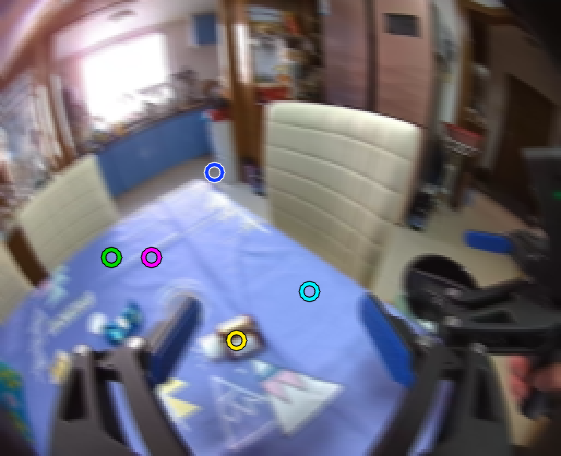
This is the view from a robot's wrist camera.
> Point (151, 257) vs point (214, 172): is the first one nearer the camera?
Yes
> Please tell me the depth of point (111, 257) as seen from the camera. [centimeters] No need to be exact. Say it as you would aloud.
Thirty-eight centimetres
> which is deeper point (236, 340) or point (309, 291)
Point (309, 291)
